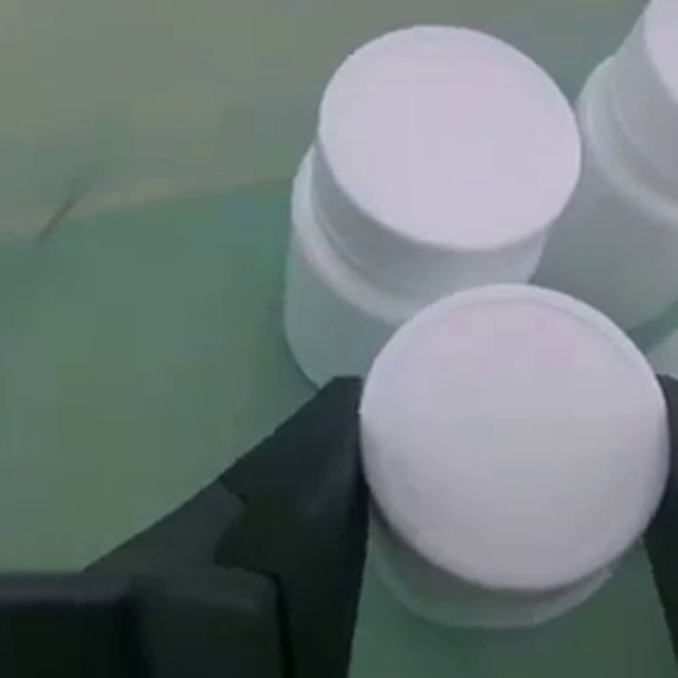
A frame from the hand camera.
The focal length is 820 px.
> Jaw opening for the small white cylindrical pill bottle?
1.4 in
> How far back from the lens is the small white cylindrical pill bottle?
3.6 in
